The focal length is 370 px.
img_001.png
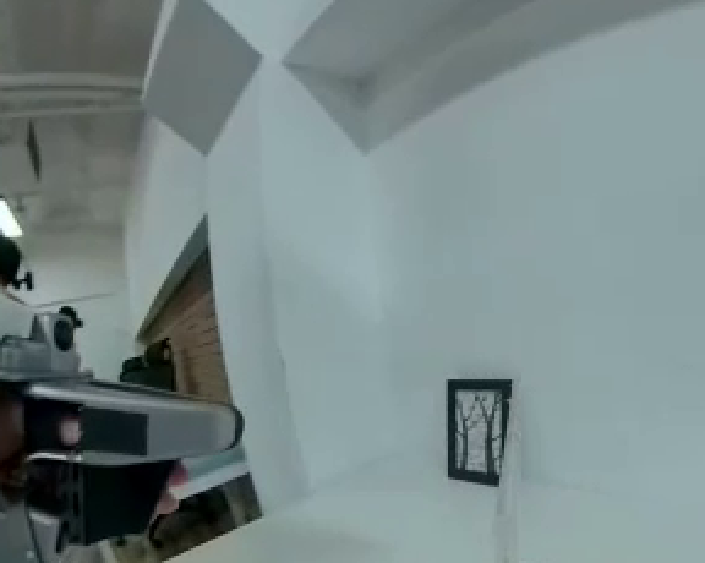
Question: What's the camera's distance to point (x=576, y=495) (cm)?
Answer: 34.9 centimeters

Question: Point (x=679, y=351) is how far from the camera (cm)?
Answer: 27.3 centimeters

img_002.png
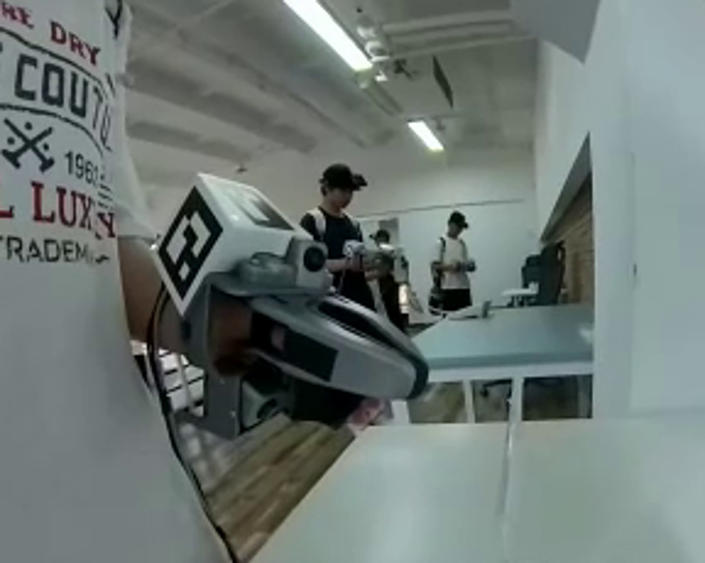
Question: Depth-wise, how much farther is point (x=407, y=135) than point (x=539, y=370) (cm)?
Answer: 400.6 centimeters

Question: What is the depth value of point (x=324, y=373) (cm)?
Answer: 21.4 centimeters

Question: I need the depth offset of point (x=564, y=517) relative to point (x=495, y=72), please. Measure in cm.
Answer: -344.2 centimeters

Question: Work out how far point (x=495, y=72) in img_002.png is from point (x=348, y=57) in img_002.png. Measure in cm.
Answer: 162.8 centimeters

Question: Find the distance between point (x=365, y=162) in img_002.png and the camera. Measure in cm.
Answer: 510.6 centimeters

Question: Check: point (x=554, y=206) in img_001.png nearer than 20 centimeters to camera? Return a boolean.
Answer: false

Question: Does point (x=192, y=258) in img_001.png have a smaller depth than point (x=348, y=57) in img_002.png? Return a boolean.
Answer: true

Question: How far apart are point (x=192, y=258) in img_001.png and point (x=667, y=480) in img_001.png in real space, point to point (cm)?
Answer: 182.9 centimeters

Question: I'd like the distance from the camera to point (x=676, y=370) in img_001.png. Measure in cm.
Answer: 27.3 centimeters

